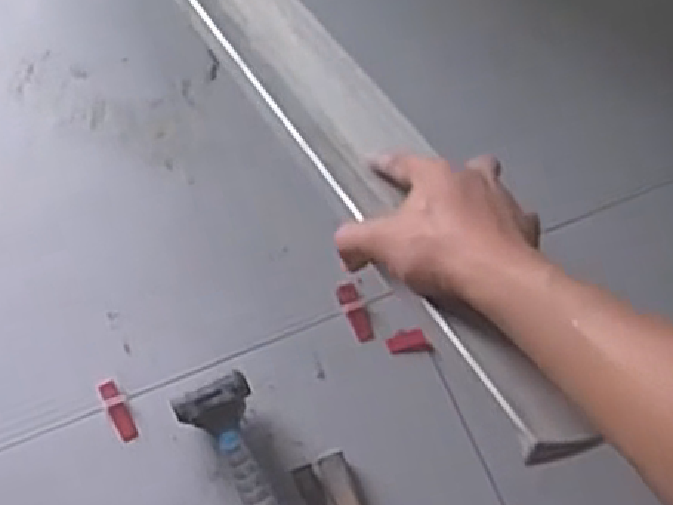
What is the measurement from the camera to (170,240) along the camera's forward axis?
133.2 cm

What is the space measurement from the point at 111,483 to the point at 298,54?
63.4 centimetres

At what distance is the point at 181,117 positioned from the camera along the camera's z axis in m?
1.385

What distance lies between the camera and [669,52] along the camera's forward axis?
5.970 ft

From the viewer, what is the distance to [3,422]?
122.9cm

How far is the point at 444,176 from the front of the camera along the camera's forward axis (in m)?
0.656

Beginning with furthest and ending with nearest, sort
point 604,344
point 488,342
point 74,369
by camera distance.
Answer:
point 74,369
point 488,342
point 604,344

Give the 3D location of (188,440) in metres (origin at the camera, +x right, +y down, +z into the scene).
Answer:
(-0.179, 0.227, 1.254)

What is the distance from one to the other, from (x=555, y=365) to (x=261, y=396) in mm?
787

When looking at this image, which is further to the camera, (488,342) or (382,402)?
(382,402)

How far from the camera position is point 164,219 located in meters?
1.340

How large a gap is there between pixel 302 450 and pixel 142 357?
0.225 meters

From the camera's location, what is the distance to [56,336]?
1.267m

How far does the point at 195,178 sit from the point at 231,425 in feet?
1.167

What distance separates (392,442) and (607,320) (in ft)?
2.649

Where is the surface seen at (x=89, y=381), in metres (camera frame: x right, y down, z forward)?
(-0.302, 0.158, 1.259)

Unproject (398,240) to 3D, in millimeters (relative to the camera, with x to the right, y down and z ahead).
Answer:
(35, -7, 635)

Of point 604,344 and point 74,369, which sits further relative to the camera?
point 74,369

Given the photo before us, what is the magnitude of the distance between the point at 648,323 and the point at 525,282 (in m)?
0.070

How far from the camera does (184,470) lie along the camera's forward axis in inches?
49.19

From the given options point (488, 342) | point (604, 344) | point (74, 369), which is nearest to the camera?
point (604, 344)

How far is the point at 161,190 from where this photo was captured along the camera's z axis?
135.1 centimetres
